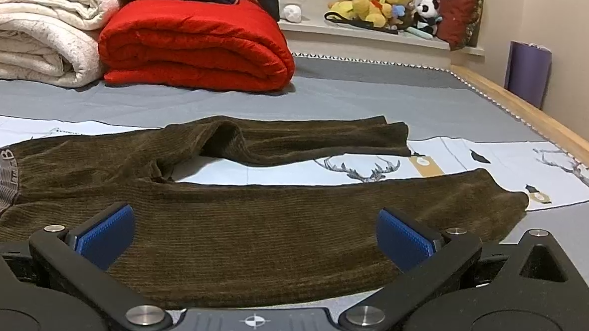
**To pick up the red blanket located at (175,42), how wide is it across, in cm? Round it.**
26 cm

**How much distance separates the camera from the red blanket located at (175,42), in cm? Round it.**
103 cm

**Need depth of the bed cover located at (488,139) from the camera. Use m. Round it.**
0.89 m

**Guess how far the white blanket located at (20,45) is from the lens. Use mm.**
1035 mm

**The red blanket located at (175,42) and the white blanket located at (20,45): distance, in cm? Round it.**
55 cm

